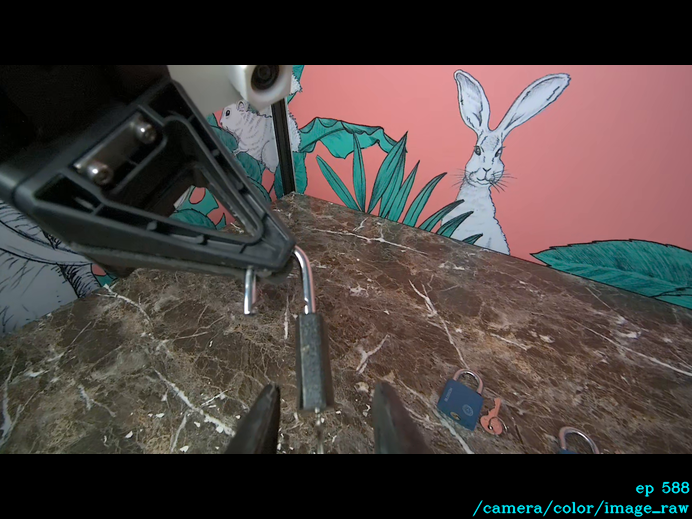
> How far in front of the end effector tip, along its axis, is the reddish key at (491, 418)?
0.112 m
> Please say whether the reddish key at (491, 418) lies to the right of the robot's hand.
yes
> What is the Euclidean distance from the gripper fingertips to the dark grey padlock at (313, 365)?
0.013 m
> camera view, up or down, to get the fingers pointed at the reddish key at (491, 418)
down
